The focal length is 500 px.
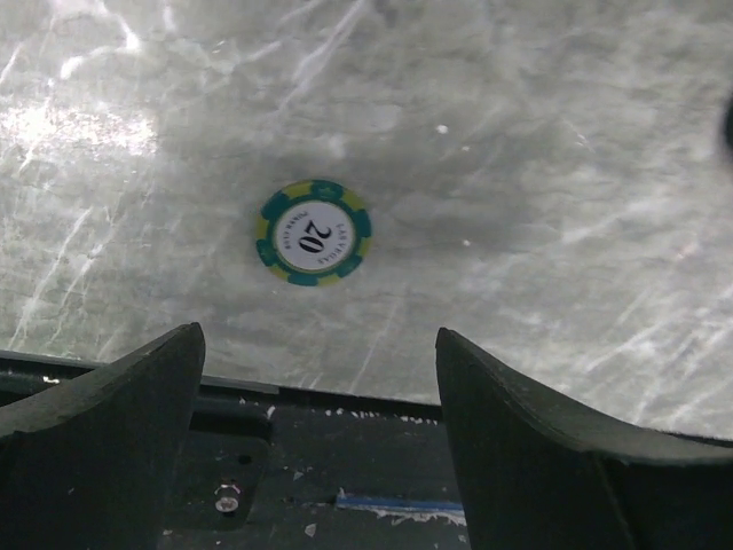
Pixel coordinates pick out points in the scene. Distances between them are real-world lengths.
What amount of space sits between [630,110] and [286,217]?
11.9cm

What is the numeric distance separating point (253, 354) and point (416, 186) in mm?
92

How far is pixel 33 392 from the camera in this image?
7.24 inches

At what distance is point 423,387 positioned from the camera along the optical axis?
222 mm

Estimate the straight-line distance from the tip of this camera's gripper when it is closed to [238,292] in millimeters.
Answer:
46

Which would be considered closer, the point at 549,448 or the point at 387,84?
the point at 549,448

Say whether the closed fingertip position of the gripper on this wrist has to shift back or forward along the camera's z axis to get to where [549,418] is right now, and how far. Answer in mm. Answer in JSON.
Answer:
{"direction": "back", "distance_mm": 68}

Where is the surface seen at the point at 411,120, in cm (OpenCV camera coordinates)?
(1.4, -4.8, 15.7)

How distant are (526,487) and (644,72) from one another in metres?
0.143

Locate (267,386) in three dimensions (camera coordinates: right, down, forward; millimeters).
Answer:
(-42, 47, 206)

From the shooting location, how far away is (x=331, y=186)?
0.534 ft

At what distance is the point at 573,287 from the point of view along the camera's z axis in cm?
20.5

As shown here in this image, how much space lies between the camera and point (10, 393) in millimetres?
182

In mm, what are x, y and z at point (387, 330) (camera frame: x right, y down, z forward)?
(8, 22, 201)

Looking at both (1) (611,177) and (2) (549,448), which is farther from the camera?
(1) (611,177)

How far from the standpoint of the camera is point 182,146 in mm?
148

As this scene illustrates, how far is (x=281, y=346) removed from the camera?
196 millimetres

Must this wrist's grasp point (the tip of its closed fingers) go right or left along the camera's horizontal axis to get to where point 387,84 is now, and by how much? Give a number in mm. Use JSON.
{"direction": "right", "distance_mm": 21}

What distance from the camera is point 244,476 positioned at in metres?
0.222

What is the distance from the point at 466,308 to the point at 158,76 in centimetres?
13.8

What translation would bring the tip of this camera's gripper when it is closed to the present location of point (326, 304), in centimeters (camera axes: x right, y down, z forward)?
(0.0, -0.7, 4.0)

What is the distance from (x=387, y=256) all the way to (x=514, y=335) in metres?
0.072

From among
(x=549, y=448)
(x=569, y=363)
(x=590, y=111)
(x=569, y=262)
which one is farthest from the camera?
(x=569, y=363)

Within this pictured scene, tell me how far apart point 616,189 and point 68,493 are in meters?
0.187

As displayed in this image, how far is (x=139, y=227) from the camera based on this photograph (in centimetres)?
15.9

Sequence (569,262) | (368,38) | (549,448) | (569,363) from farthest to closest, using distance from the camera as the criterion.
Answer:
(569,363) > (569,262) > (368,38) > (549,448)

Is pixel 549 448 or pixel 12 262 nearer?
pixel 549 448
